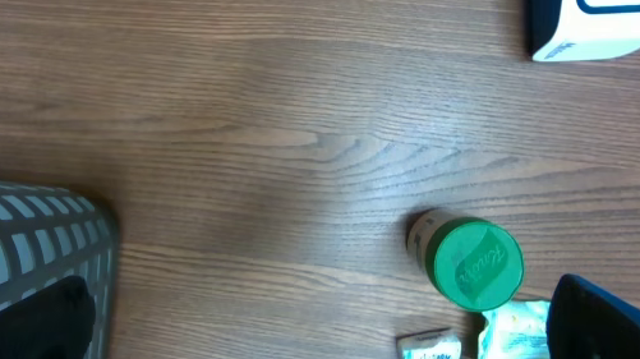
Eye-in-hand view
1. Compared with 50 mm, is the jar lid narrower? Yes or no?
No
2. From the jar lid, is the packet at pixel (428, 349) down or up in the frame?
Down
